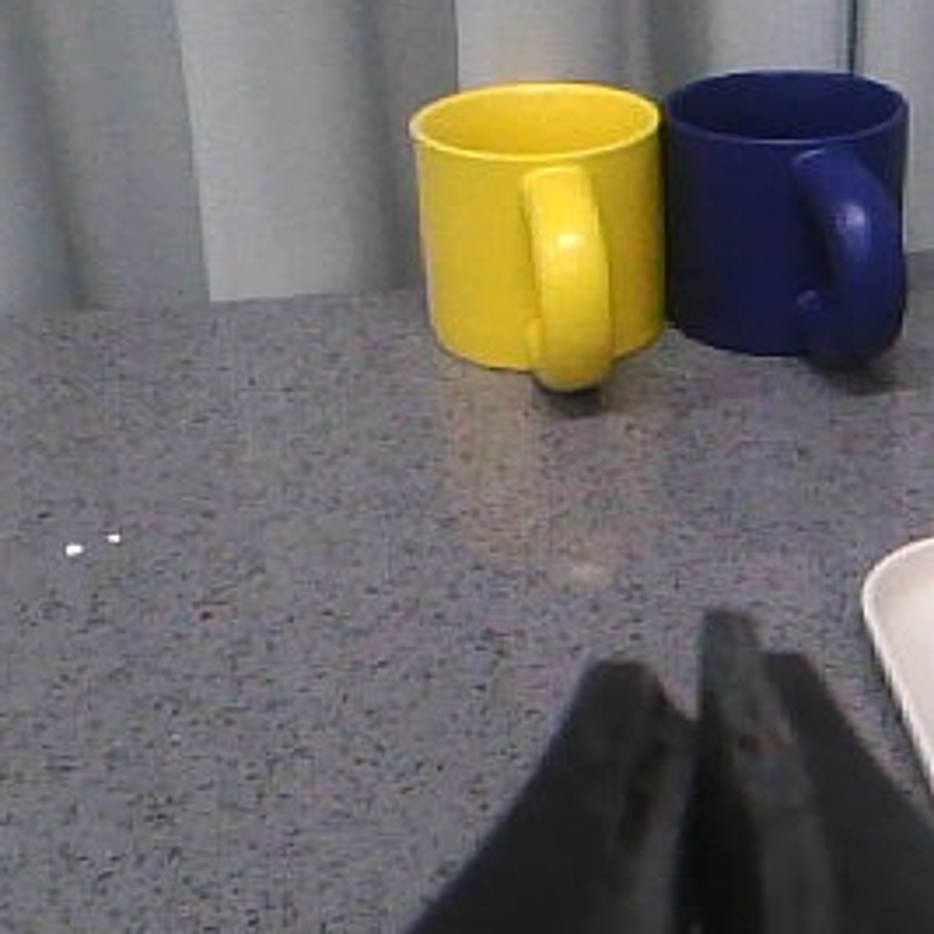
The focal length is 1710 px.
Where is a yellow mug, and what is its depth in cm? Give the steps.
Location: (540, 176)
Opposite edges: (420, 238), (657, 234)
Apparent size = √((657 − 420)² + (238 − 234)²) = 237 px
Actual size ≈ 8.4 cm
Depth = focal length × actual size / apparent size = 1710 × 8.4 / 237 = 60.6 cm
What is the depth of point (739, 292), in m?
0.60
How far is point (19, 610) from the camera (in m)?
0.48
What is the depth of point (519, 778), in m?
0.40
